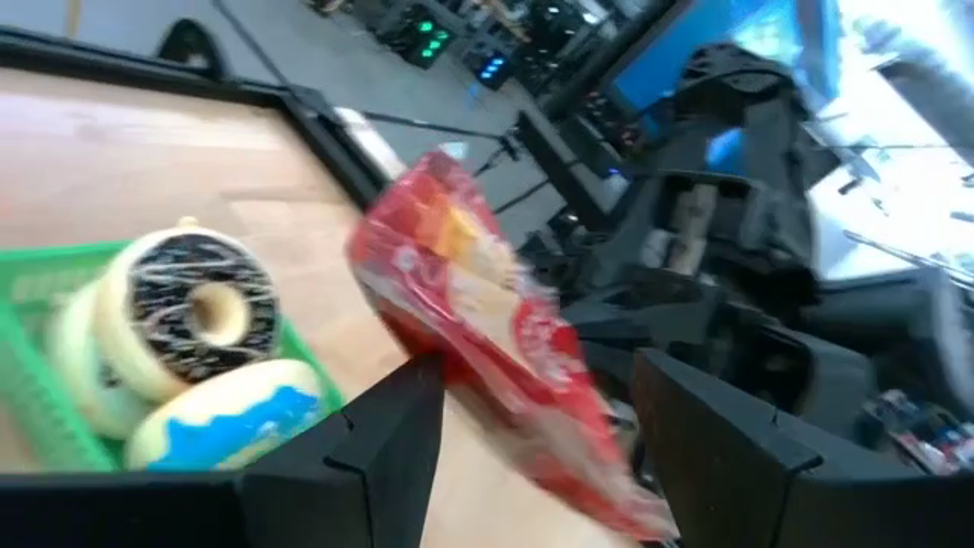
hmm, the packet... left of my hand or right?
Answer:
Looks like left.
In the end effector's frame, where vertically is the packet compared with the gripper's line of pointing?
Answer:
Should be 0.7 inches up.
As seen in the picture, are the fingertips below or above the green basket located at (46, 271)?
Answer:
The fingertips appear below the green basket located at (46, 271) in the picture.
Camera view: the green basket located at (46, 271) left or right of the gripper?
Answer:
For the green basket, it's left.
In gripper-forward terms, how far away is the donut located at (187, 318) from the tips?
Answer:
Estimated 3.8 inches.
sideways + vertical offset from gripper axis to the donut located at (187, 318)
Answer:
It's 5.6 inches left and 1.3 inches down in the gripper's frame.
